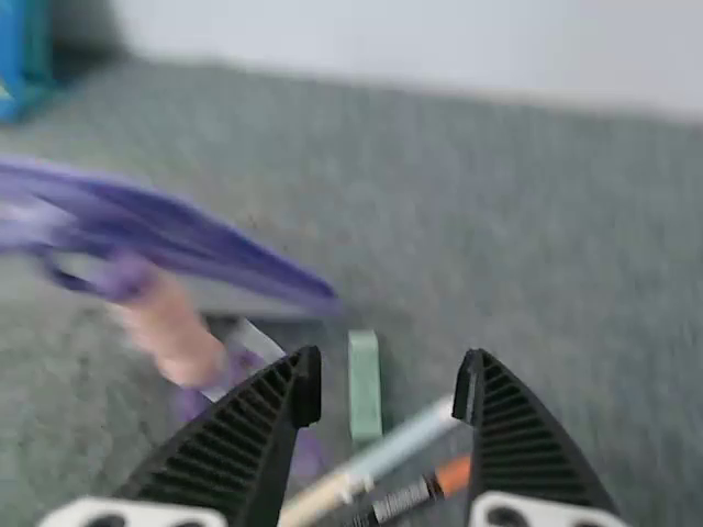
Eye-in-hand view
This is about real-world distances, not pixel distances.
Going straight from point (347, 335) to point (317, 438) covers 2.6 in.
Comparing how far point (12, 416) and point (111, 133) are from the camera, the farther is point (111, 133).
The distance from the camera to point (317, 438) comes out to 10.5 in.
